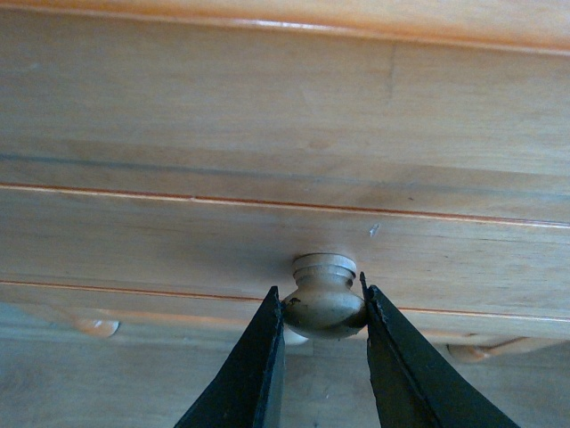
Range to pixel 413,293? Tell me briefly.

Approximately 12.0 centimeters.

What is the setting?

It is a close-up of light wooden furniture above a dull, greyish surface.

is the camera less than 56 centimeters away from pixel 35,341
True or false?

true

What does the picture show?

Two dark gripper fingers are at a round knob on the front of a light wooden piece of furniture that looks like a set of drawers.

